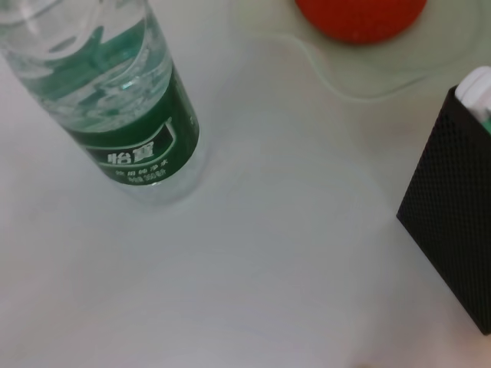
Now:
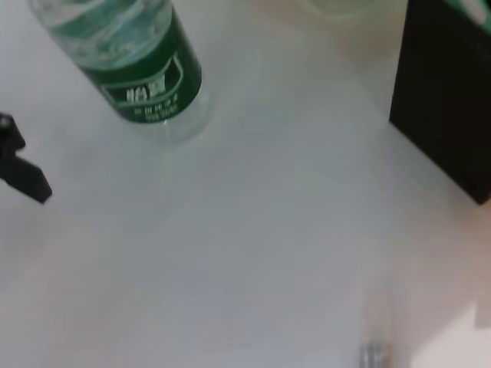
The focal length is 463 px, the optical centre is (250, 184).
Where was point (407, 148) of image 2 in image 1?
[413, 251]
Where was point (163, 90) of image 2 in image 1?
[150, 155]
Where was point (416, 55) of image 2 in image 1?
[437, 171]
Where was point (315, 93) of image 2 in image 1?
[321, 168]
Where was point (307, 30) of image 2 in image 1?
[323, 95]
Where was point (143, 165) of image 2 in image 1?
[122, 220]
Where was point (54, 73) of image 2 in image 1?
hidden
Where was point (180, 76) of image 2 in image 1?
[172, 141]
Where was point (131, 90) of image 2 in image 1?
[113, 155]
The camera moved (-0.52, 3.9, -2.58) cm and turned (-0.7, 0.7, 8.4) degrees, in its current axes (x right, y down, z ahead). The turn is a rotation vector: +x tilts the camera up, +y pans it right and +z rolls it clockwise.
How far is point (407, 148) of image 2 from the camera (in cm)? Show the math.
Match in image 1: (413, 251)
Lens distortion: small
Without the rotation = (413, 251) rotated by (0.7, -0.7, -8.4) degrees = (414, 221)
Parallax in y = 221 - 148 = 73 px
Pixels from centre = 221 - 184 = 37 px
Depth = (focal length * move down - pixels from centre * move ahead) / parallax = (463 * 3.9 - 37 * (-2.58)) / 73 = (1805.7 - (-95.46)) / 73 = 1901.16 / 73 = 26.0 cm
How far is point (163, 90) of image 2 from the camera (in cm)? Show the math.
Match in image 1: (150, 155)
Lens distortion: small
Without the rotation = (150, 155) rotated by (0.7, -0.7, -8.4) degrees = (140, 165)
Parallax in y = 165 - 90 = 75 px
Pixels from centre = 165 - 184 = -19 px
Depth = (focal length * move down - pixels from centre * move ahead) / parallax = (463 * 3.9 - (-19) * (-2.58)) / 75 = (1805.7 - 49.02) / 75 = 1756.68 / 75 = 23.4 cm
